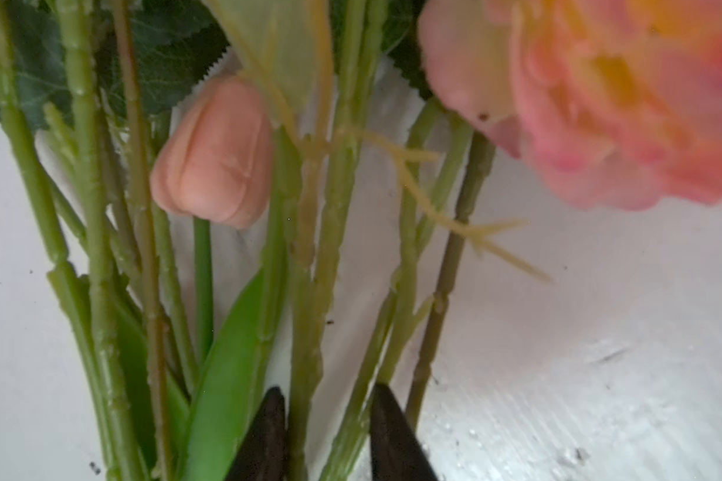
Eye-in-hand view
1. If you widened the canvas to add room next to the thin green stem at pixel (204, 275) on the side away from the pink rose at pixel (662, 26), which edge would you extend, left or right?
left
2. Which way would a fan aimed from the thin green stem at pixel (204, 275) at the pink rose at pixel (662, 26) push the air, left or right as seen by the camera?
right
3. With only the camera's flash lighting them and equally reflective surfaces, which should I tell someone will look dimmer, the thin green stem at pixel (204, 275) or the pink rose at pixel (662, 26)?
the thin green stem
